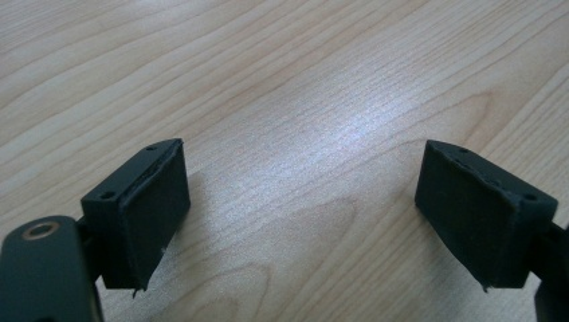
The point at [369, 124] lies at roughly 12.2 centimeters from the camera.
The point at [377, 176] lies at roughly 11.3 centimeters from the camera.
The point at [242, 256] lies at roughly 10.1 centimeters from the camera.
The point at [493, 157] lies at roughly 11.7 centimeters from the camera.
